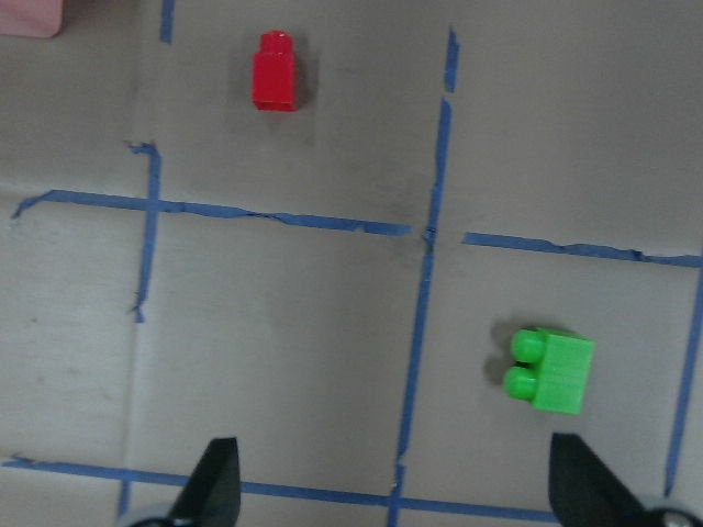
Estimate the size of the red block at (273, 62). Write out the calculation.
Real span ≈ 6.1 cm
Opposite edges: (273, 31), (273, 110)
Apparent span = 110 − 31 = 79 px
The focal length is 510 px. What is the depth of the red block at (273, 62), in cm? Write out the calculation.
Depth = focal length × real span ÷ apparent span = 510 × 6.1 ÷ 79 = 39.4 cm
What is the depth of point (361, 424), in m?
0.452
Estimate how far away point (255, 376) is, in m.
0.448
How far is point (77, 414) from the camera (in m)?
0.451
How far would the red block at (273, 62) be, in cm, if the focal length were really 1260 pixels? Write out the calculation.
Depth = focal length × real span ÷ apparent span = 1260 × 6.1 ÷ 79 = 97.3 cm
